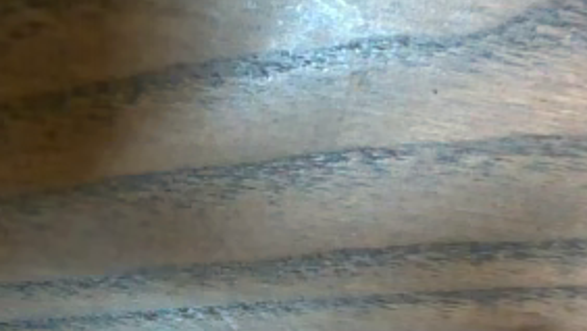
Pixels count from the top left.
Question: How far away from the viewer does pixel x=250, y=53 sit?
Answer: I'd say 86 millimeters.

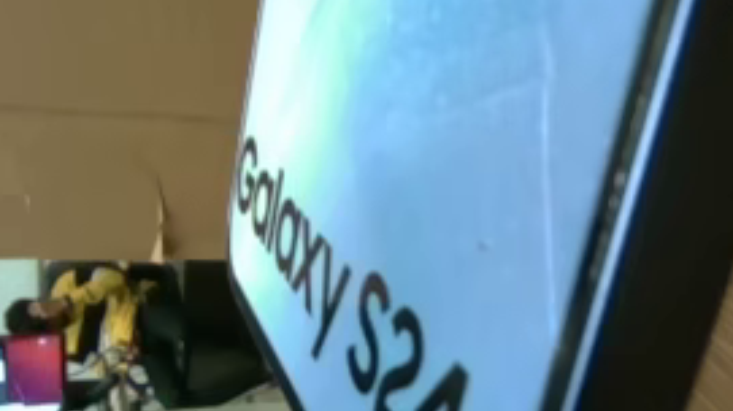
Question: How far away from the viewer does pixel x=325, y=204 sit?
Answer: I'd say 76 millimeters.

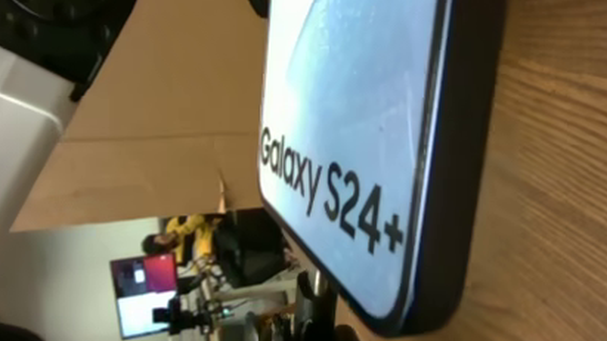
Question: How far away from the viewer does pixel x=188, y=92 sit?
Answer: I'd say 825 millimeters.

